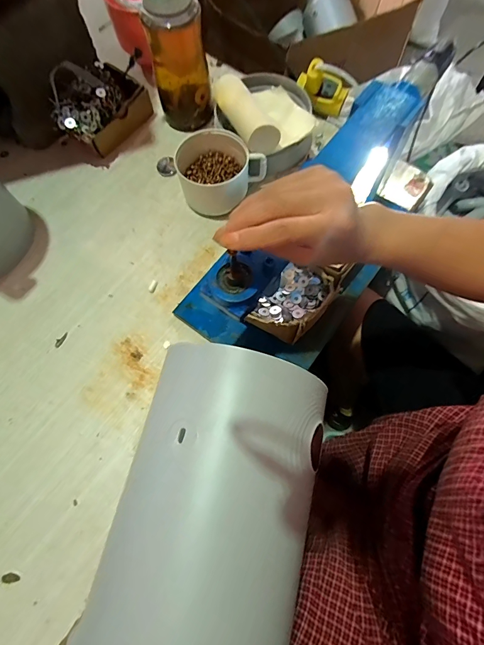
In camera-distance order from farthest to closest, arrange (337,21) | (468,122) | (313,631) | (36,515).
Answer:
(337,21)
(468,122)
(36,515)
(313,631)

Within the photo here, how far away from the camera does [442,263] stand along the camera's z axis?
0.344 meters

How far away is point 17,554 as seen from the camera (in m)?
0.435

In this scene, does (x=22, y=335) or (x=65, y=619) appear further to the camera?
(x=22, y=335)

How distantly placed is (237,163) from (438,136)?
1.717 feet

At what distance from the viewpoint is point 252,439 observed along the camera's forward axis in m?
0.260

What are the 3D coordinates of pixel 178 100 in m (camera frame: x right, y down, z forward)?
(-0.111, -0.386, 0.631)

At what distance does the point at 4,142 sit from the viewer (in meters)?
0.644

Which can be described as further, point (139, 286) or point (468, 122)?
point (468, 122)

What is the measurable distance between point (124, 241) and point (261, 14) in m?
1.187

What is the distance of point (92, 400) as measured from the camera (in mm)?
496

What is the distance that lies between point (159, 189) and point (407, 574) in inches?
25.56

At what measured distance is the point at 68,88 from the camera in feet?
1.918

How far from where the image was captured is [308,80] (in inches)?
23.73

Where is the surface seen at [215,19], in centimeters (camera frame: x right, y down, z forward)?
(-6.4, -74.6, 89.1)

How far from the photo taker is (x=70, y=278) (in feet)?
1.842

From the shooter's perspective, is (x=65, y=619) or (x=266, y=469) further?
(x=65, y=619)

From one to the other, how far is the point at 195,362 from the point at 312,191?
161 mm

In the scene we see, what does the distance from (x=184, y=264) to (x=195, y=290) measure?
0.055m

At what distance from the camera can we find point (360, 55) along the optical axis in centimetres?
92.9

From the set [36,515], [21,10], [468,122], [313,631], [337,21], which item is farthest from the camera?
[337,21]

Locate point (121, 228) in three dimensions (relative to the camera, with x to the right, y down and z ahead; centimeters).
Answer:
(-19.8, -15.4, 59.3)

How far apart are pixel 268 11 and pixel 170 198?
110.6 centimetres
